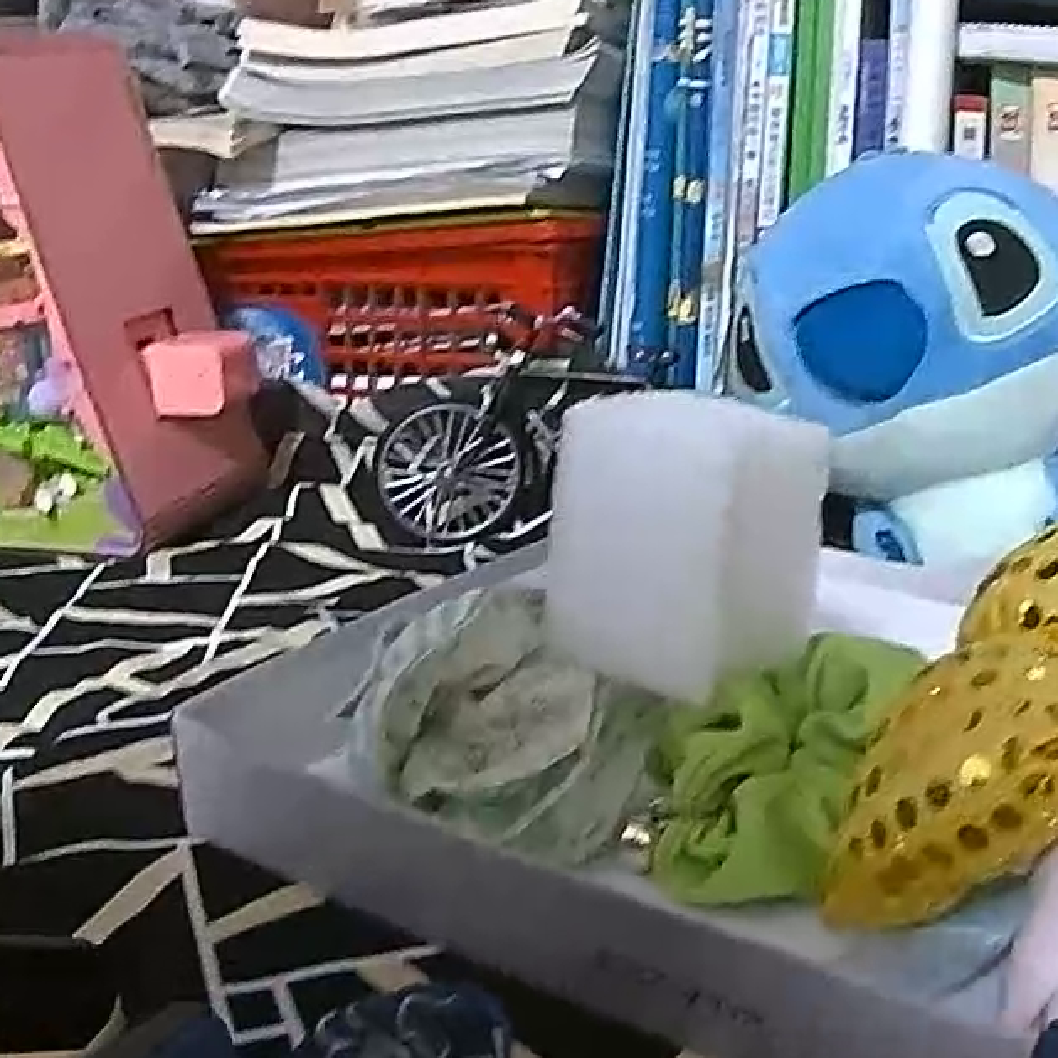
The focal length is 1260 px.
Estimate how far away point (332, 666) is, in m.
0.347
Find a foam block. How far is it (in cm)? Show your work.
Location: (680, 544)
Opposite edges: (669, 695), (699, 396)
Size in pixels = √((699 − 669)² + (695 − 396)²) = 301 px
Real size ≈ 6.9 cm
Distance from the camera = focal length × real size ÷ size in pixels = 1260 × 6.9 ÷ 301 = 28.9 cm
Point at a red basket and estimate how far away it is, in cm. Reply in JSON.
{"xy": [401, 301], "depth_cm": 57.2}
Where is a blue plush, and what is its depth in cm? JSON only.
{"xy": [932, 308], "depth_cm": 38.0}
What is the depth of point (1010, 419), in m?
0.396
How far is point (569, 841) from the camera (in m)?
0.298
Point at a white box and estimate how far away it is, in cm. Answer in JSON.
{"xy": [756, 993], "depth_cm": 23.0}
